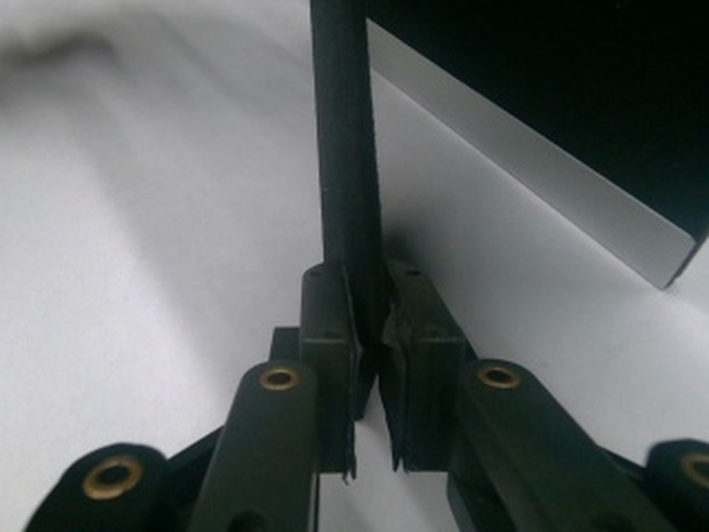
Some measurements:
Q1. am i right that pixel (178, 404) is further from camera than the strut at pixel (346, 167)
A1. yep

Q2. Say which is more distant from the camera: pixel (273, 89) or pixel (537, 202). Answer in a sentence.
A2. Pixel (273, 89) is further away.

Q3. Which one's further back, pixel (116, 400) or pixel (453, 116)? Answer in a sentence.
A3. Pixel (453, 116) is the farther one.

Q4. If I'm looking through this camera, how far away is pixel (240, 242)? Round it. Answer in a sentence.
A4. It's roughly 6 inches from the lens.

